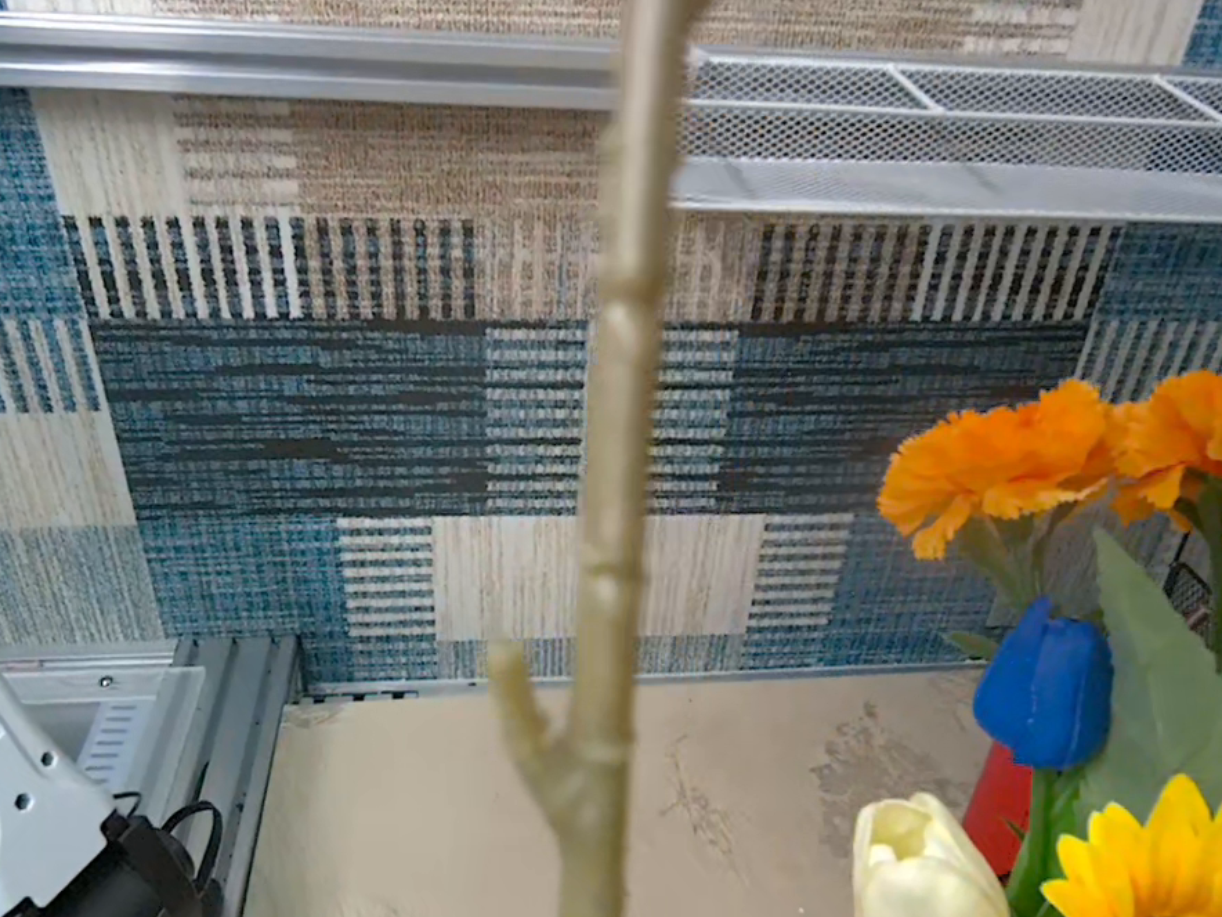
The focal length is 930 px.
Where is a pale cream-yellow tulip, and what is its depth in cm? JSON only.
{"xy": [922, 906], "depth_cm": 20.8}
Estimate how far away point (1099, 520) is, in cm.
30.7
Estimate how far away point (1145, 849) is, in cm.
22.0
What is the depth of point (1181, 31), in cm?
56.1
